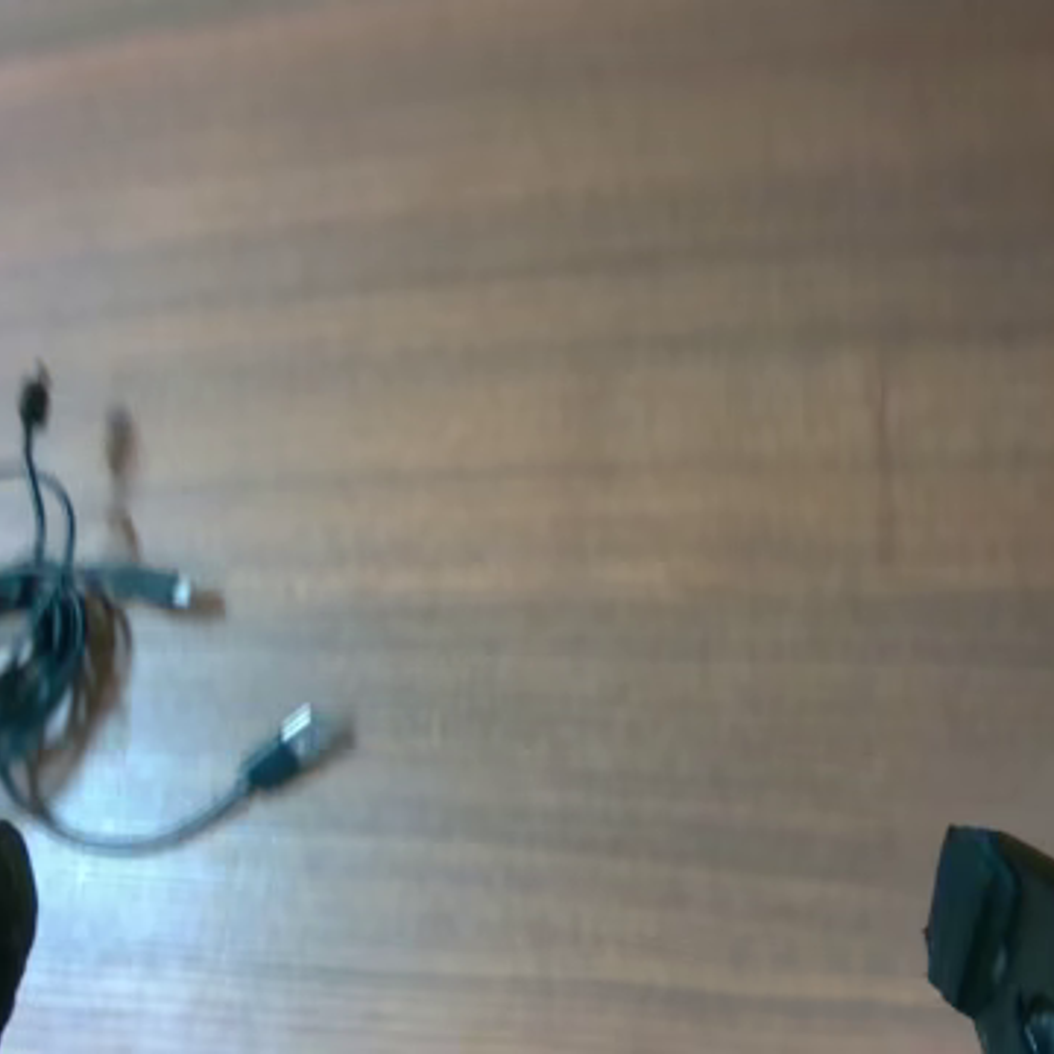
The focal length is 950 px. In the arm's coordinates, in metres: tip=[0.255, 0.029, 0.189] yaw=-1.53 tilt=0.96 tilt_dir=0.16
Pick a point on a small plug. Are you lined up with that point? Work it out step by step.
Small plug: pixel (308, 742)
Spot straight below the gripper: (625, 1001)
Offset right in the image ≈ -0.103 m
Offset up in the image ≈ 0.080 m
Image right, in the arm's axes = (cos(yaw), sin(yaw)) = (cos(-1.53), sin(-1.53)) = (0.041, -0.999)
Image up, in the arm's axes = (-sin(yaw), cos(yaw)) = (0.999, 0.041)
Move = offset right · image right + offset up · image up = -0.103 · (0.041, -0.999) + 0.080 · (0.999, 0.041) = (0.076, 0.106) m
Target = tip + move = (0.255, 0.029) + (0.076, 0.106) = (0.331, 0.135) m
Distance to move = √(0.076² + 0.106²) = 0.130 m
Lined up (within 0.02 m)? 0.130 ≥ 0.02, so no
